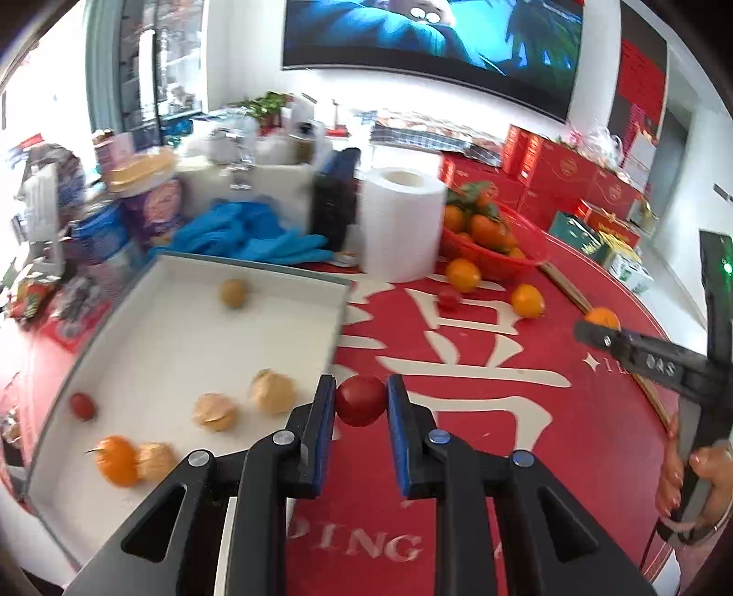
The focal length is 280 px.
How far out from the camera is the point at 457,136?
1.246 meters

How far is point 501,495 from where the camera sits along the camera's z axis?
0.200 ft

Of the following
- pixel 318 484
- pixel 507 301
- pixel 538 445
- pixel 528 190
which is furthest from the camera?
pixel 528 190

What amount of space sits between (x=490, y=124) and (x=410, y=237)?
5.958 ft

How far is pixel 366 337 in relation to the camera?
0.764 feet

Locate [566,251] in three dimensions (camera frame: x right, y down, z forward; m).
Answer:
(0.366, -0.110, 0.393)

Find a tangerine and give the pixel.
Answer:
(117,460)

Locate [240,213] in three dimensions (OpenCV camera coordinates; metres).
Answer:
(-0.122, -0.102, 0.257)

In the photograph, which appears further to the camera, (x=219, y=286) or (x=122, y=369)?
(x=219, y=286)

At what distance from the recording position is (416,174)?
251mm

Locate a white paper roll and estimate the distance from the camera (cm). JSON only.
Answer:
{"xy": [401, 225], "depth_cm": 23.7}

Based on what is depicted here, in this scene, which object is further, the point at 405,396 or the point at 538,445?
the point at 538,445

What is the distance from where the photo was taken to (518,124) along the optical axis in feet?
4.364

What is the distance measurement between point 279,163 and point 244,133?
49mm

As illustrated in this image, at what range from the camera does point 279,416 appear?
6.94 inches

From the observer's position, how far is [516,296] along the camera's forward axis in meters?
0.256

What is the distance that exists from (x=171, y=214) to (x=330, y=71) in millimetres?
1763

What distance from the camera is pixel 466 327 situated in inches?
9.81

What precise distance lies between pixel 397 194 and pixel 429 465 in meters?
0.203

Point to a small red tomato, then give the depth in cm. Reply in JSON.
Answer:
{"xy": [361, 400], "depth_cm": 10.7}

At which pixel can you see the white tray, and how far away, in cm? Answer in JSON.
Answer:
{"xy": [183, 349], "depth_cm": 20.2}
